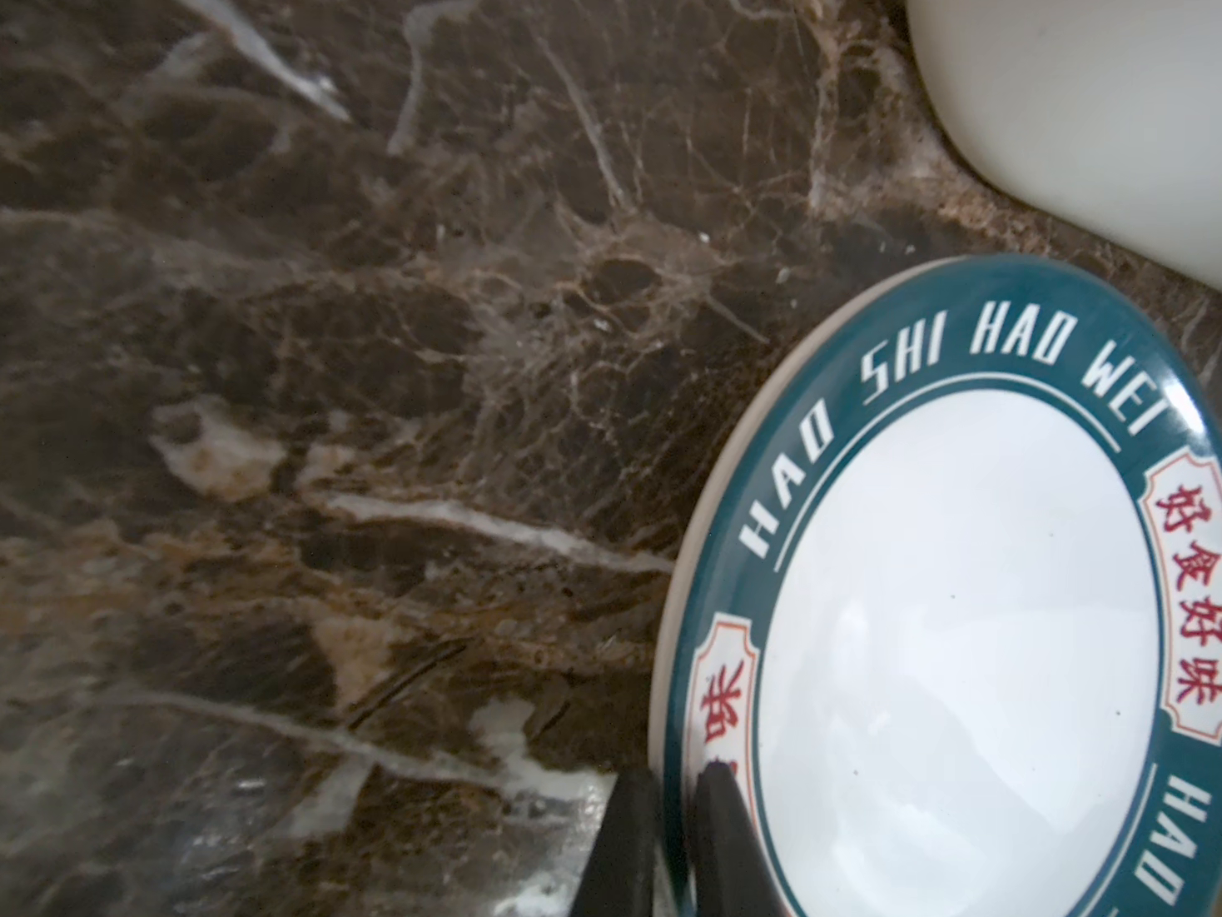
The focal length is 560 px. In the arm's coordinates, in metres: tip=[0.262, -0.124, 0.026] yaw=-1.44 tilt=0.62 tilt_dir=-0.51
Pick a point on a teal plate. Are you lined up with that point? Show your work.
Teal plate: at (957, 653)
Spot straight below the gripper: (626, 752)
Error right in the image ≈ 0.081 m
Error up in the image ≈ 0.013 m
Image right, in the arm's axes = (cos(yaw), sin(yaw)) = (cos(-1.44), sin(-1.44)) = (0.130, -0.991)
Image up, in the arm's axes = (-sin(yaw), cos(yaw)) = (0.991, 0.130)
Move = error right × image right + error up × image up = 0.081 × (0.130, -0.991) + 0.013 × (0.991, 0.130) = (0.023, -0.079) m
Goal = tip + move = (0.262, -0.124) + (0.023, -0.079) = (0.285, -0.203) m
Distance to move = √(0.023² + (-0.079)²) = 0.082 m
Lined up (within 0.02 m)? 0.082 ≥ 0.02, so no
